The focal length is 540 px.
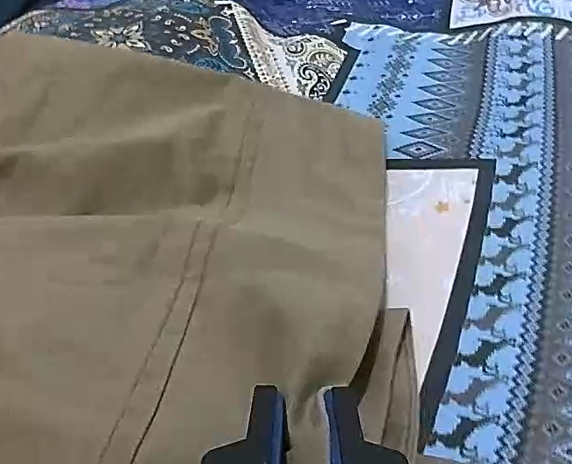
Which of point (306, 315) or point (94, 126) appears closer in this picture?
point (306, 315)

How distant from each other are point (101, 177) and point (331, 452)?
160 mm

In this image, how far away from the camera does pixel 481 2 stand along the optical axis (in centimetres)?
33.9

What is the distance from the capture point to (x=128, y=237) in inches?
7.19

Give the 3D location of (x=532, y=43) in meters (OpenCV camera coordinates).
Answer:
(0.149, -0.118, 0.292)

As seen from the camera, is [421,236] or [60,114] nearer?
[421,236]

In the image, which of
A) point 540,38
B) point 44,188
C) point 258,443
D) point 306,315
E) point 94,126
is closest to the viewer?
point 258,443

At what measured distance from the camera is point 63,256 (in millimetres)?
174

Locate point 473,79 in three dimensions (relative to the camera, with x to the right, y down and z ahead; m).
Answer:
(0.108, -0.091, 0.294)

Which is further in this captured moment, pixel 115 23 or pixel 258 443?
pixel 115 23

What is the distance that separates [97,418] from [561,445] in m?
0.129

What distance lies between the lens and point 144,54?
27.4 cm

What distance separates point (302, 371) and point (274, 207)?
0.251 ft

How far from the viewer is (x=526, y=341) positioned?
16.5 cm

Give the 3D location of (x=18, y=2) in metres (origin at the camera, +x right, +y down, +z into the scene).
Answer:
(-0.214, -0.189, 0.370)

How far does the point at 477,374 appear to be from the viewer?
0.161m

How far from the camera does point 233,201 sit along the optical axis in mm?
206

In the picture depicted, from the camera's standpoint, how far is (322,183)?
0.217 m

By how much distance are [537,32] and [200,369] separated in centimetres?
28.8

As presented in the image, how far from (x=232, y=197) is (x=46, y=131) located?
0.341 feet

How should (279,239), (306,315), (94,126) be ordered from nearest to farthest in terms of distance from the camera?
1. (306,315)
2. (279,239)
3. (94,126)

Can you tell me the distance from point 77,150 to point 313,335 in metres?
0.138

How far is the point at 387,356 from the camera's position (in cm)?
15.6
